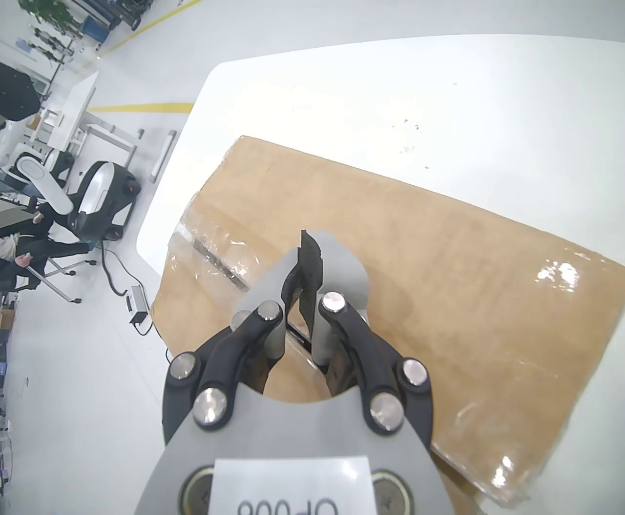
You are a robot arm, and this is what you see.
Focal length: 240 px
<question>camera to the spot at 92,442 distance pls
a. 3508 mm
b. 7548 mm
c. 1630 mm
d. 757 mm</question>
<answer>c. 1630 mm</answer>
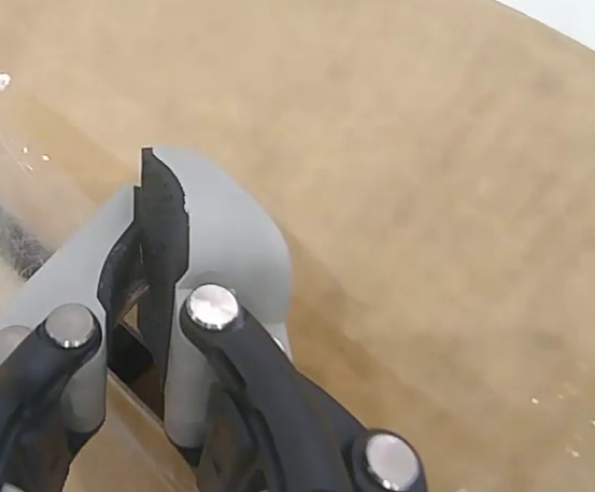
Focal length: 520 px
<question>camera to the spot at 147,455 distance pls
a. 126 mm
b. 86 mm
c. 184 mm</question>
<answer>a. 126 mm</answer>
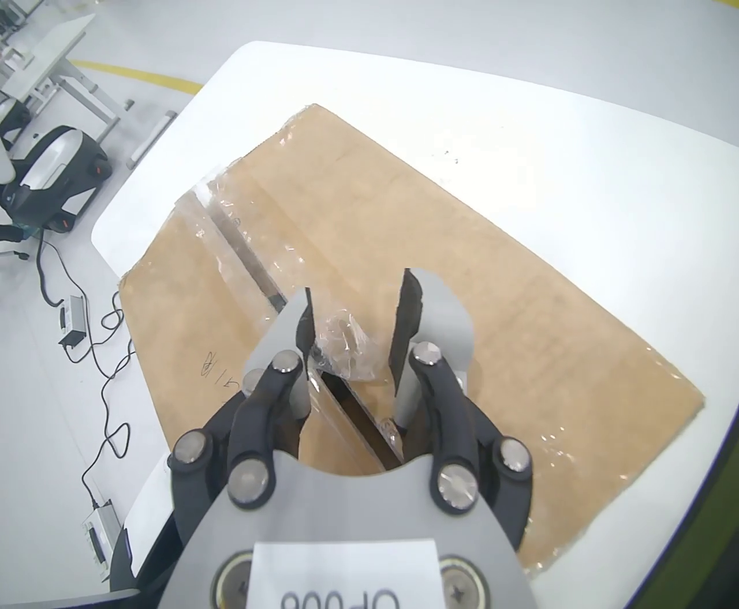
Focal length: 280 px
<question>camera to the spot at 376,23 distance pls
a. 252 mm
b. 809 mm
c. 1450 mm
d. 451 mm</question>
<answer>c. 1450 mm</answer>
